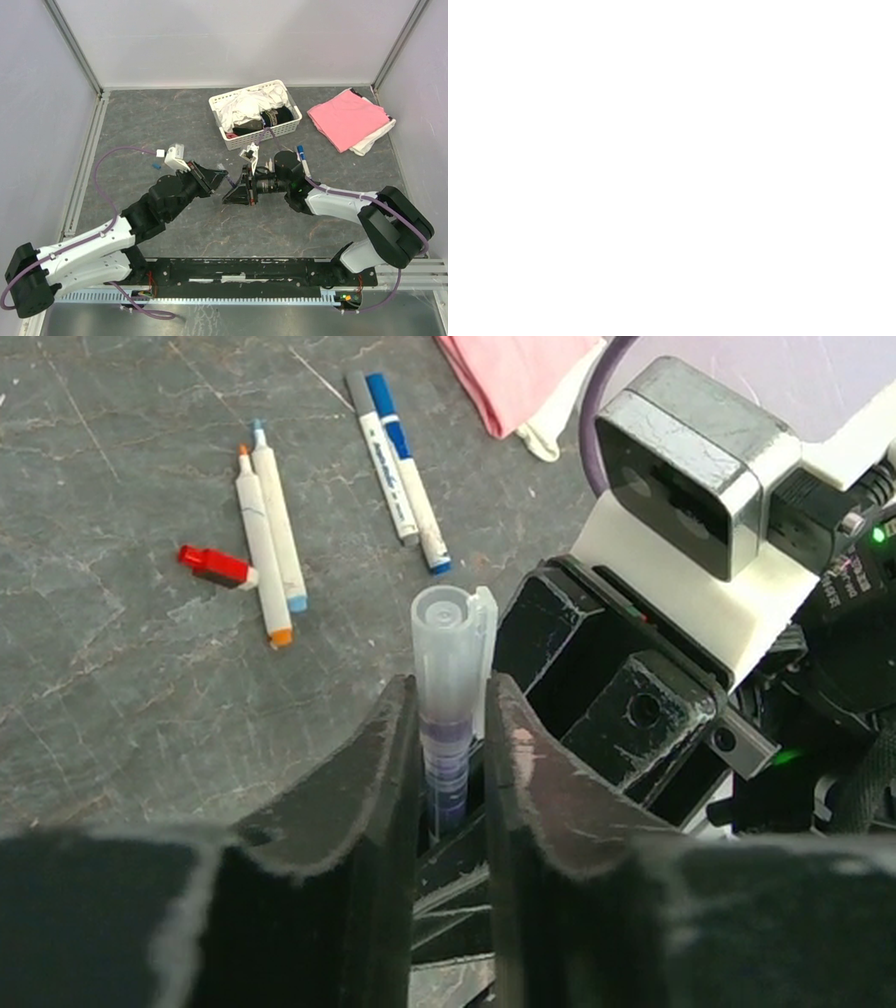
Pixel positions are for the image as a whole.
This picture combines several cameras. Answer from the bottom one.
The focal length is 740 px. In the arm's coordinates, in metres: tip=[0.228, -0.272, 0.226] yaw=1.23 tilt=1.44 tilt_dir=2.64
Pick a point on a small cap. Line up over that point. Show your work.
Small cap: pixel (213, 564)
Going straight down, the gripper lands at: (20, 826)
Offset right in the image ≈ 0.052 m
Offset up in the image ≈ 0.129 m
Image right, in the arm's axes = (cos(yaw), sin(yaw)) = (cos(1.23), sin(1.23)) = (0.334, 0.942)
Image up, in the arm's axes = (-sin(yaw), cos(yaw)) = (-0.942, 0.334)
Move = offset right × image right + offset up × image up = 0.052 × (0.334, 0.942) + 0.129 × (-0.942, 0.334) = (-0.104, 0.092) m
Goal = tip + move = (0.228, -0.272) + (-0.104, 0.092) = (0.124, -0.180) m
Distance to move = √((-0.104)² + 0.092²) = 0.139 m
Lined up to begin with (within 0.02 m)? 0.139 ≥ 0.02, so no
